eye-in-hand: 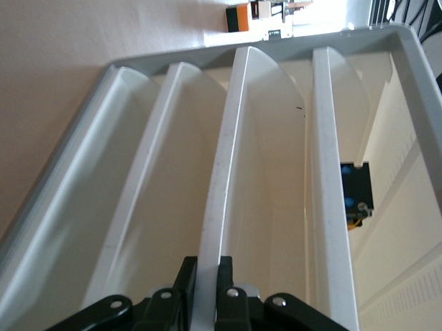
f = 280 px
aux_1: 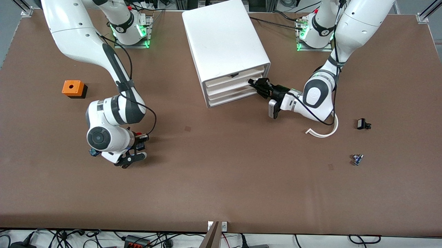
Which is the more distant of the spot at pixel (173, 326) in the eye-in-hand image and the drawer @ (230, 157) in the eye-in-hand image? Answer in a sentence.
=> Between the spot at pixel (173, 326) in the eye-in-hand image and the drawer @ (230, 157) in the eye-in-hand image, the more distant from the lens is the drawer @ (230, 157) in the eye-in-hand image.
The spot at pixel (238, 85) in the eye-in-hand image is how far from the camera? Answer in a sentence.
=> The image puts the spot at pixel (238, 85) in the eye-in-hand image at a depth of 21.6 cm.
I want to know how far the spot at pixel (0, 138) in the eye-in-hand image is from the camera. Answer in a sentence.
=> Seen from the camera, the spot at pixel (0, 138) in the eye-in-hand image lies at a depth of 19.2 cm.
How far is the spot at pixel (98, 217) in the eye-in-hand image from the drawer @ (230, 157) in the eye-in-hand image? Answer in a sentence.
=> The Euclidean distance from the spot at pixel (98, 217) in the eye-in-hand image to the drawer @ (230, 157) in the eye-in-hand image measures 14.6 cm.
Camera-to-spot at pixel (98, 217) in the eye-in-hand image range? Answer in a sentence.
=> From where the picture was taken, the spot at pixel (98, 217) in the eye-in-hand image is about 25.1 cm away.
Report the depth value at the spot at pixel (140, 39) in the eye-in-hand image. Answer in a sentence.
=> The spot at pixel (140, 39) in the eye-in-hand image has a depth from the camera of 36.6 cm.
